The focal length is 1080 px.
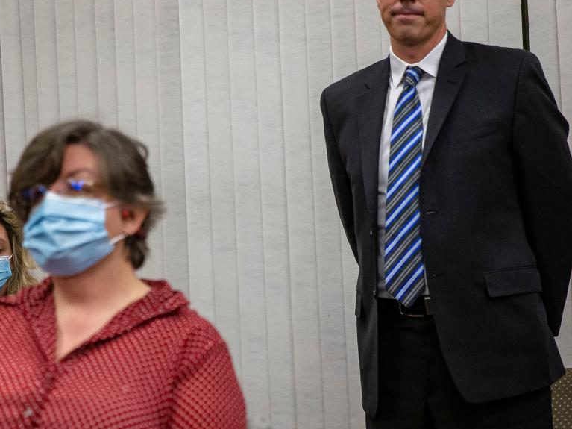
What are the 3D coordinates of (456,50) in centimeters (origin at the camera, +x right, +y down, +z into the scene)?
(46, -44, 294)

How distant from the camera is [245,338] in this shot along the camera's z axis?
4.42m

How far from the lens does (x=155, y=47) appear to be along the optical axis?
462 cm

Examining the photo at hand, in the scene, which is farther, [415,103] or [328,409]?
[328,409]

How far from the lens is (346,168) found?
3.10m

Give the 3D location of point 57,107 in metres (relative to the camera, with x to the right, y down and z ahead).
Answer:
(-1.01, -0.48, 4.77)

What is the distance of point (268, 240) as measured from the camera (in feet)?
14.4

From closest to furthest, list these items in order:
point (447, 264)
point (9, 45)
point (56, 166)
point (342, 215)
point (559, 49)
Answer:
point (56, 166)
point (447, 264)
point (342, 215)
point (559, 49)
point (9, 45)

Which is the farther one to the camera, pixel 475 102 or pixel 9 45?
pixel 9 45

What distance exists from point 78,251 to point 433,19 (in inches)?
52.8

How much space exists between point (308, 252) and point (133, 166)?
226cm

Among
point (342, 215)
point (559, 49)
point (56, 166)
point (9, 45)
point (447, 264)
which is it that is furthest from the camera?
point (9, 45)

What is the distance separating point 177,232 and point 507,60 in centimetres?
201

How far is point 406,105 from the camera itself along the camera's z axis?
2.92m

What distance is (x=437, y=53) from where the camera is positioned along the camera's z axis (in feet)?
9.68

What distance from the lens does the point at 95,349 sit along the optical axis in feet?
6.64

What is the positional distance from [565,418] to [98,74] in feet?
7.90

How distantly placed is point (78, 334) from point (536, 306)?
1.29m

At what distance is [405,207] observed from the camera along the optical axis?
2839 millimetres

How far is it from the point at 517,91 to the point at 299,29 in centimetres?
169

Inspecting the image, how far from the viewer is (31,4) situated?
4.80 meters

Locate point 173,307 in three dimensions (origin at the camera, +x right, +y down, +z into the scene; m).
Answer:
(-0.22, 0.18, 2.10)

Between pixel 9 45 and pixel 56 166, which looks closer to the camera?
pixel 56 166
